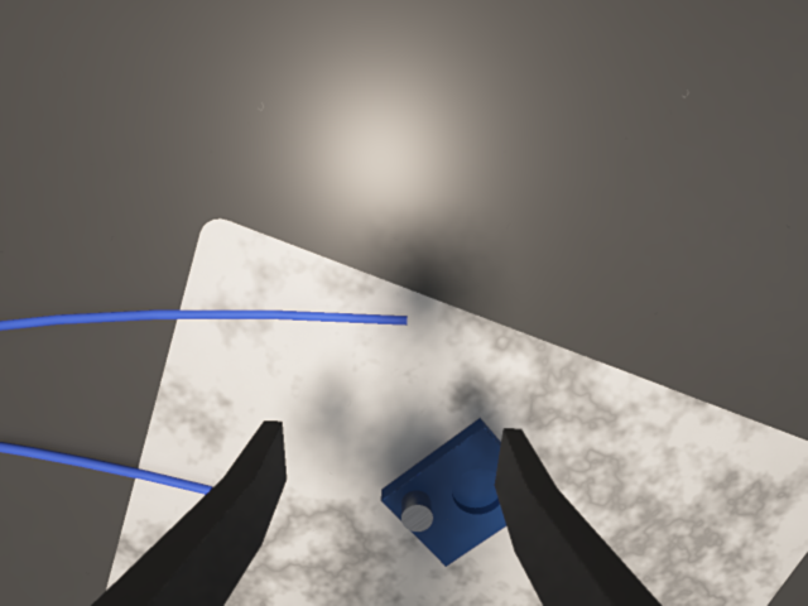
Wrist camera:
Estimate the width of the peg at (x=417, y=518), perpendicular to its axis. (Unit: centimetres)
approximately 2 centimetres

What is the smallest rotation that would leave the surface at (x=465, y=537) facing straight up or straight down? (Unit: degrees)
approximately 0°

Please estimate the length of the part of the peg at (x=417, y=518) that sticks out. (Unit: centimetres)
approximately 1 centimetre

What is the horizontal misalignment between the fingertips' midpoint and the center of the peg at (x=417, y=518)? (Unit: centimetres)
approximately 10 centimetres

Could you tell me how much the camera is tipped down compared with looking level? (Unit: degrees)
approximately 77°

